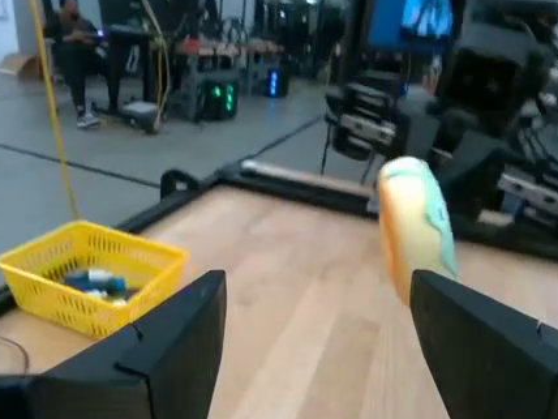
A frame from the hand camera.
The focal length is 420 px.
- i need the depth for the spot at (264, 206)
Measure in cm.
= 73.0
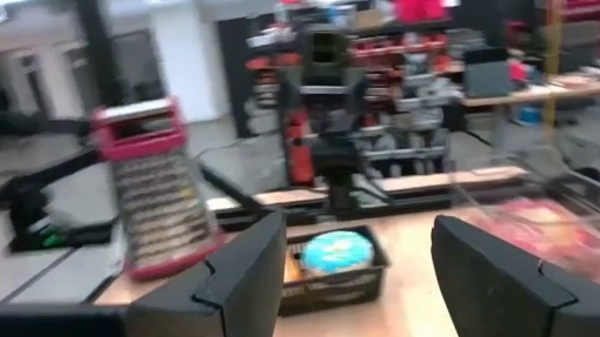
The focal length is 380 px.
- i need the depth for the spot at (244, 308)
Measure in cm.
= 6.9
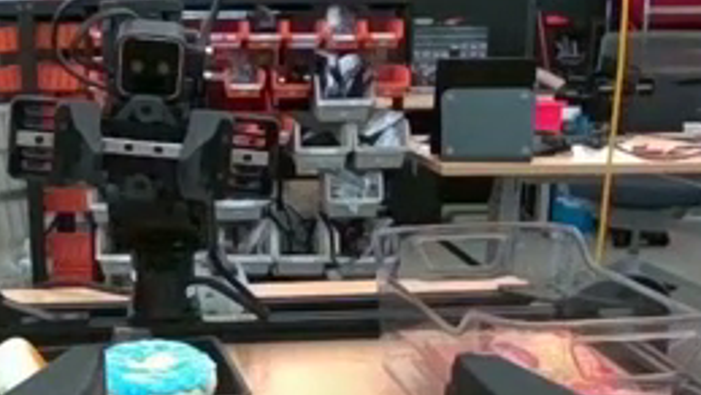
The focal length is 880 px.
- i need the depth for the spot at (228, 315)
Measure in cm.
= 76.9
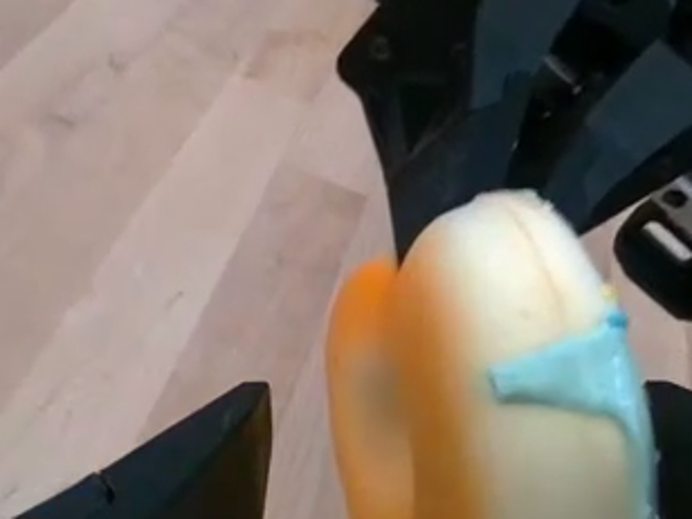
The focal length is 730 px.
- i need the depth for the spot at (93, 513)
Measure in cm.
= 6.8
